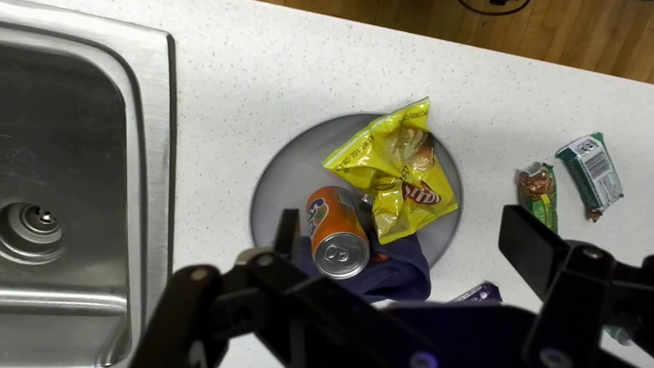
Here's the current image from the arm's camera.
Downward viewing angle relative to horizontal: 64 deg
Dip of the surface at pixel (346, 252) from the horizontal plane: 13 deg
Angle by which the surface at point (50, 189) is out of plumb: 88 deg
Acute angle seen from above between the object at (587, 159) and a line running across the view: 53 deg
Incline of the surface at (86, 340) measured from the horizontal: 82 deg
